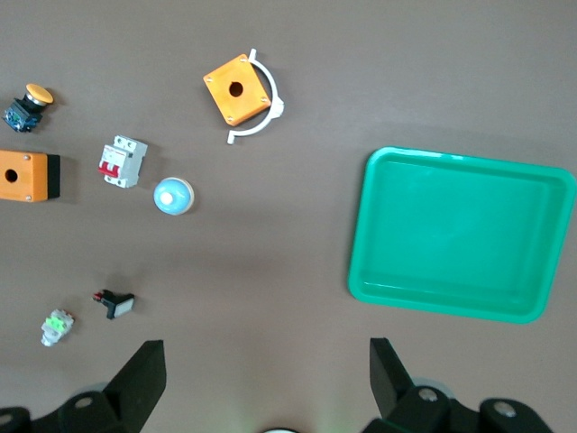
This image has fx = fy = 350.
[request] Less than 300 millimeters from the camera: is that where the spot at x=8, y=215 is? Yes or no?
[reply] no
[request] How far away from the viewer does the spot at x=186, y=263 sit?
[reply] 24.8 inches
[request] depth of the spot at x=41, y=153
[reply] 22.5 inches
